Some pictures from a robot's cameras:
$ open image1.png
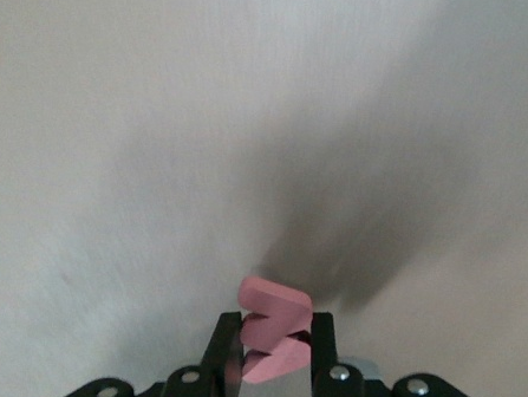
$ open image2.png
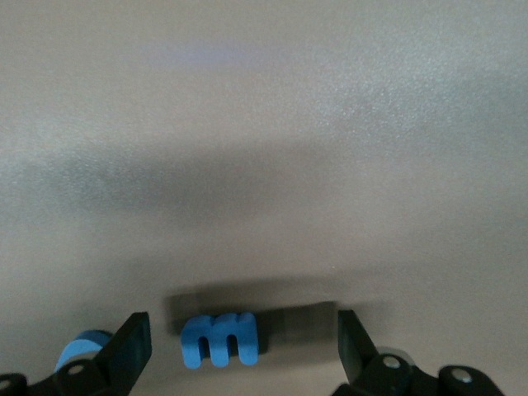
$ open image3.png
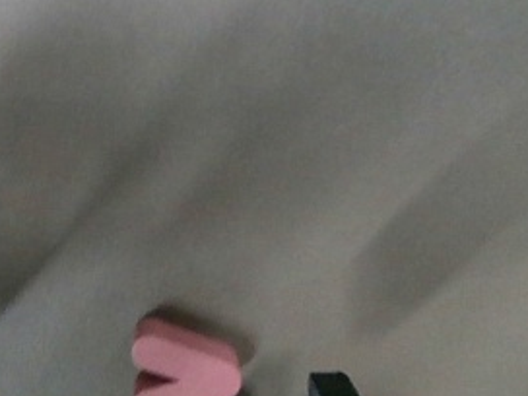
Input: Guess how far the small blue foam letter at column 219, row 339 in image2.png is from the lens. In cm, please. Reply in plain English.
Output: Around 14.9 cm.
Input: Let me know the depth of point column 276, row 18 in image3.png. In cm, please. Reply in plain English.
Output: Maybe 15.2 cm.
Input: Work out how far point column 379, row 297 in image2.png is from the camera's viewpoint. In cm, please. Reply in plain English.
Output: It's roughly 15.1 cm from the lens.
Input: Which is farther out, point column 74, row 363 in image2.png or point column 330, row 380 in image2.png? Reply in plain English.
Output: Point column 330, row 380 in image2.png is the more distant one.
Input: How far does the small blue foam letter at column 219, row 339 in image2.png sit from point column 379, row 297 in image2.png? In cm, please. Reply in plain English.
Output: 7.8 cm
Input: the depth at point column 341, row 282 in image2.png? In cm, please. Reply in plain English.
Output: 15.1 cm, roughly.
